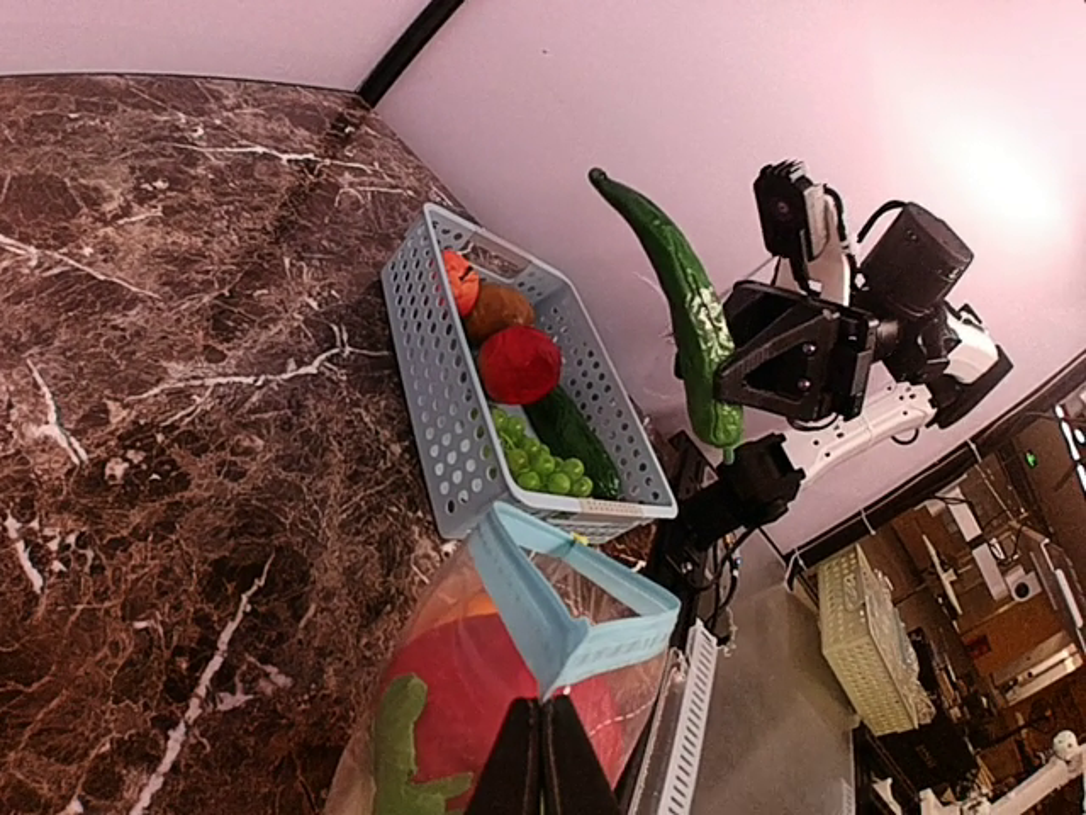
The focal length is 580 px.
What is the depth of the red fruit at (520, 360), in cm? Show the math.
Physical size: about 6.7 cm
Edge pixels: (520, 326), (520, 403)
Size in pixels = 403 - 326 = 77 px
Depth = focal length * physical size / size in pixels = 580 * 6.7 / 77 = 50.5 cm
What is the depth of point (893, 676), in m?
0.68
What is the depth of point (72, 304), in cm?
27.0
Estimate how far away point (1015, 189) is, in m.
0.56
